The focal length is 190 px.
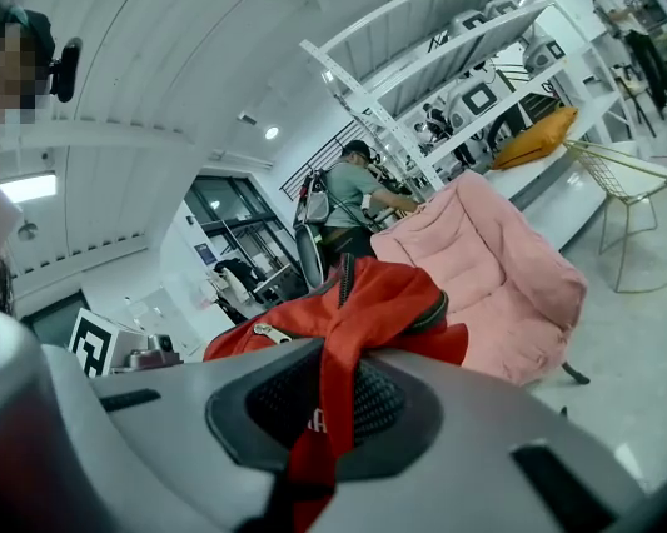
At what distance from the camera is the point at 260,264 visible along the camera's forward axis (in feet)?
15.274

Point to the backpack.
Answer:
(356, 303)

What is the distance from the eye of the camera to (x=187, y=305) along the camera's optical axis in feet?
7.487

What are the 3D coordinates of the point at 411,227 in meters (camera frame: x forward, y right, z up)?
(0.860, 0.376, 0.187)

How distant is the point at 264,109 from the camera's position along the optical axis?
14.308ft

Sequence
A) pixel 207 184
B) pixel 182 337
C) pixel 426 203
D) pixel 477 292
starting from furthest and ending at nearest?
pixel 207 184, pixel 182 337, pixel 426 203, pixel 477 292

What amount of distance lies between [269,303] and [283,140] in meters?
5.770

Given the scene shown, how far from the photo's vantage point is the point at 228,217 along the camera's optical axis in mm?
4599

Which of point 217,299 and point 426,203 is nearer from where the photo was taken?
point 426,203

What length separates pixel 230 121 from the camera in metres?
1.569

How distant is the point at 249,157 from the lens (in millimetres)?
5579

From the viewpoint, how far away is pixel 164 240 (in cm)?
264.8

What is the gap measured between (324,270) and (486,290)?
0.816 metres

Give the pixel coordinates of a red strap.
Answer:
[343,364]

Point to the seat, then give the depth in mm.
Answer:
(493, 277), 637 mm

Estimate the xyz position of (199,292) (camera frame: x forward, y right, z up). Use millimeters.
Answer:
(2620, -2121, -439)

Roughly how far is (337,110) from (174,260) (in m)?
5.875

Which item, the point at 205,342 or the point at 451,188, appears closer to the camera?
the point at 451,188

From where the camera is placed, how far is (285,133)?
546.5cm

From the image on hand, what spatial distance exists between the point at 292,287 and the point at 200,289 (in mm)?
1527
